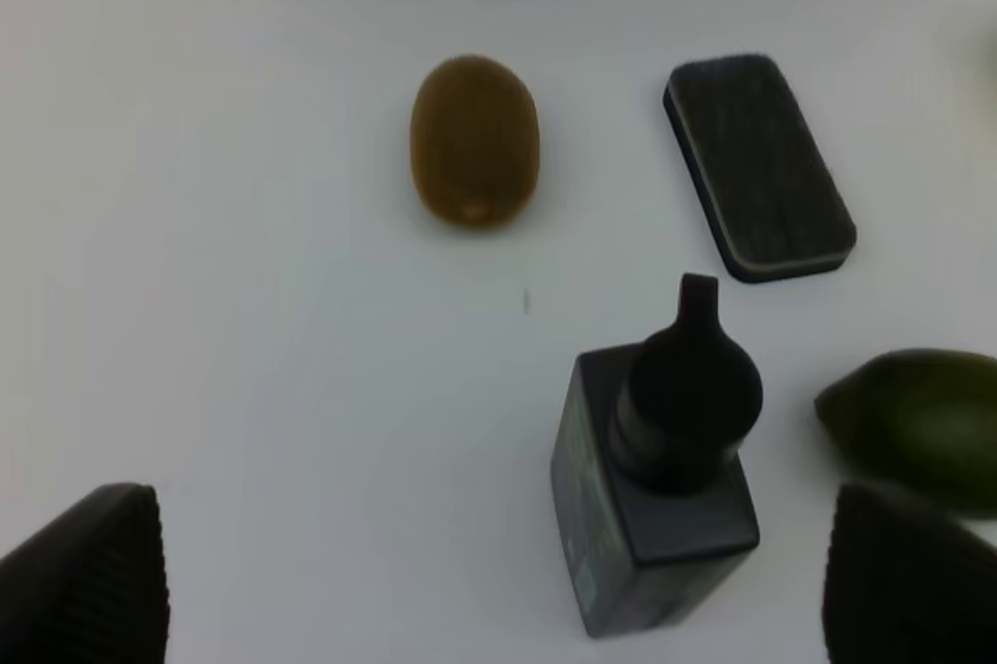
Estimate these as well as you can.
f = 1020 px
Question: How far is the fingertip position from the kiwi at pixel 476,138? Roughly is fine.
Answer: 30 centimeters

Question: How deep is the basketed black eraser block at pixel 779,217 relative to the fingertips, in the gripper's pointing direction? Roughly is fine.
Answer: 29 centimeters

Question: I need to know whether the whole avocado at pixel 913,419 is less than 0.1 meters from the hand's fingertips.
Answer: No

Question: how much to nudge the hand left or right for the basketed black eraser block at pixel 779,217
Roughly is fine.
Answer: Right 13 centimeters

